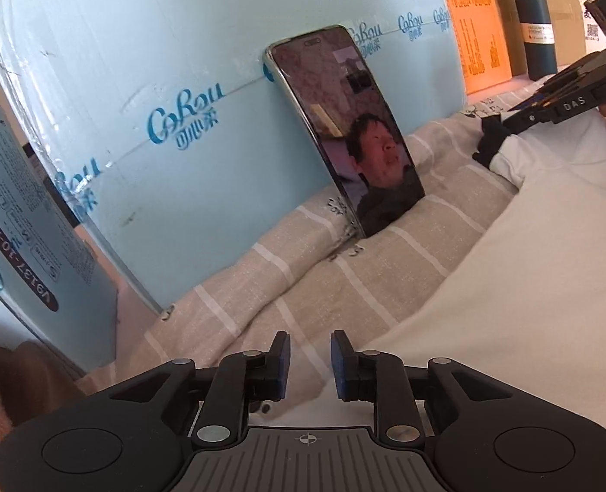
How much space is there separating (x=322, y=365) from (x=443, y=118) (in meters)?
0.320

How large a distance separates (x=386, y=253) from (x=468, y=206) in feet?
0.238

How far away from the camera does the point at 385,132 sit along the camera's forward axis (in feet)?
0.739

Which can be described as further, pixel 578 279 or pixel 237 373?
pixel 578 279

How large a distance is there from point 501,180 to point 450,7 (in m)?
0.355

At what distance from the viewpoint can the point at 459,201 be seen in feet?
0.700

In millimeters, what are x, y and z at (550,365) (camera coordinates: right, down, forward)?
(114, 54, 109)

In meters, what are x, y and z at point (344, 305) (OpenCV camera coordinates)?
(0.024, 0.034, 0.181)

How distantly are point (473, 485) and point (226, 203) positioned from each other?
0.190m

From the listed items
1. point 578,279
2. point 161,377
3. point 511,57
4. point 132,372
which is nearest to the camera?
point 161,377

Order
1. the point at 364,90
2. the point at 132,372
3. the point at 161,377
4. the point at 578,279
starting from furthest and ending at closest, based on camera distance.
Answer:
the point at 364,90
the point at 132,372
the point at 578,279
the point at 161,377

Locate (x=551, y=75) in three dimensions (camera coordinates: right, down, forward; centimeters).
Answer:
(44.4, -31.7, 39.2)

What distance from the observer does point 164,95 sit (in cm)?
15.6

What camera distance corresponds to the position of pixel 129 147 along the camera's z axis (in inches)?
6.04

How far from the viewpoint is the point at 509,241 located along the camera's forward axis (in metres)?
0.174

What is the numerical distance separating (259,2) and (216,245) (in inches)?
6.62

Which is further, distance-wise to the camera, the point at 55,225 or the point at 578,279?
the point at 55,225

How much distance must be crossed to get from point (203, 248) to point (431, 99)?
0.943 feet

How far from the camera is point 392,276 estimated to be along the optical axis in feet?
0.610

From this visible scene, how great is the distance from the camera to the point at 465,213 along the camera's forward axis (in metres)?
0.205

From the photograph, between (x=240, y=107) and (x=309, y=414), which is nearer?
(x=309, y=414)

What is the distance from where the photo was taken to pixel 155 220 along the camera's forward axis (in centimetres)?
17.4

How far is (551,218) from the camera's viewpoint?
0.563 ft
